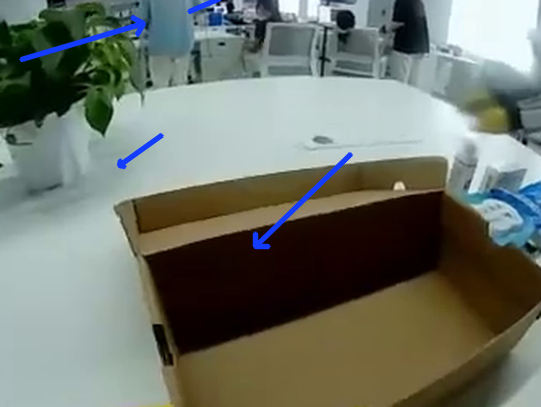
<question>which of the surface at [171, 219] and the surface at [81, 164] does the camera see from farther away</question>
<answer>surface at [81, 164]</answer>
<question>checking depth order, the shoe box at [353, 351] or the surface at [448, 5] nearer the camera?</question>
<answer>shoe box at [353, 351]</answer>
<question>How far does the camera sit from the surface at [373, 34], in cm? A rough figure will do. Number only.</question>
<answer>295</answer>
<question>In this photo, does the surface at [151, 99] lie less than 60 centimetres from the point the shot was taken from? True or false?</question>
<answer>False.</answer>
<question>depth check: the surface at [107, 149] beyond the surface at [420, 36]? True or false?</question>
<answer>False.</answer>
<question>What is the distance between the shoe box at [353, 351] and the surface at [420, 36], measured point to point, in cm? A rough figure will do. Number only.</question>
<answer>375</answer>
